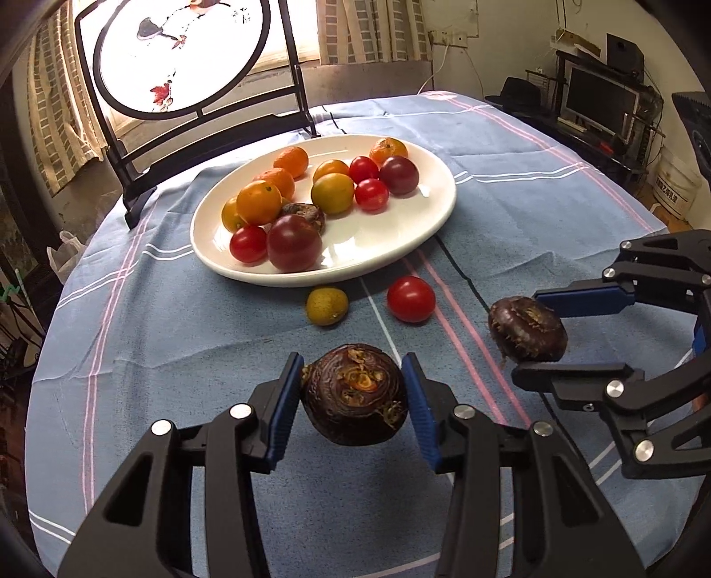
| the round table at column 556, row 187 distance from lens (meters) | 0.261 |
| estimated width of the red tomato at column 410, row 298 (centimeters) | 3.0 |
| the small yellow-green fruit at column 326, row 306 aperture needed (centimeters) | 2.7 |
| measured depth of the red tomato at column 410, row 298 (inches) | 6.2 |
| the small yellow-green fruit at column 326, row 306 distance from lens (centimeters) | 16.3 |
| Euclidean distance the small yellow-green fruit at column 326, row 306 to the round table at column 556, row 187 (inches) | 13.0 |
